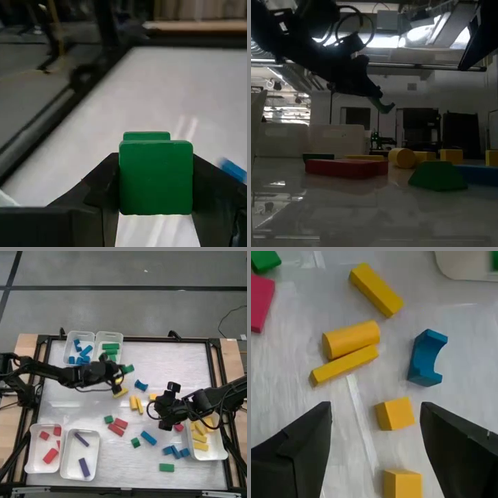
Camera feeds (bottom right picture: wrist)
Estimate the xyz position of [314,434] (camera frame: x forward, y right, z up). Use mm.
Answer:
(76, -20, -20)

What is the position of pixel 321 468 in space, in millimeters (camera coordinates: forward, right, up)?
(87, -20, -36)

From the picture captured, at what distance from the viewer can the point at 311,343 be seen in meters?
0.263

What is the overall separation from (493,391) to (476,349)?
62 millimetres

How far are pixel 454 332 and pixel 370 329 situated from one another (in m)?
0.140

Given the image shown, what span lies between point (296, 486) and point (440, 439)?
0.054 meters

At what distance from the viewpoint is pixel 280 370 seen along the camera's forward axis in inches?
9.58

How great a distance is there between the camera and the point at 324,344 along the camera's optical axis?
10.00 inches

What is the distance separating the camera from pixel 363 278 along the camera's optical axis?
0.290 metres

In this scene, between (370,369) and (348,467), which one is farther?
(370,369)

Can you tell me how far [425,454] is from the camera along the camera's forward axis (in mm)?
279

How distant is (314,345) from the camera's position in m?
0.263

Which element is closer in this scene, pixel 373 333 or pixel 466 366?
pixel 373 333

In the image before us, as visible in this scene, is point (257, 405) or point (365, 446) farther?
point (365, 446)

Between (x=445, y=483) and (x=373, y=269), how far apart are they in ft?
0.967

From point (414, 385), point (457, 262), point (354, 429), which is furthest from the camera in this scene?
point (457, 262)

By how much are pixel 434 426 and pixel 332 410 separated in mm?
175

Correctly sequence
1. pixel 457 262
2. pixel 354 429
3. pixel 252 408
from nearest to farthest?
pixel 252 408
pixel 354 429
pixel 457 262

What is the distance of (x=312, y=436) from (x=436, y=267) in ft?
1.166

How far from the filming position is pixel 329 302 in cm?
28.2

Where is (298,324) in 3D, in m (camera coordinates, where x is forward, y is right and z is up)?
(0.262, -0.088, 0.057)

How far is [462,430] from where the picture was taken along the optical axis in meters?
0.079

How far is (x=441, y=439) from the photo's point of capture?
0.291 feet
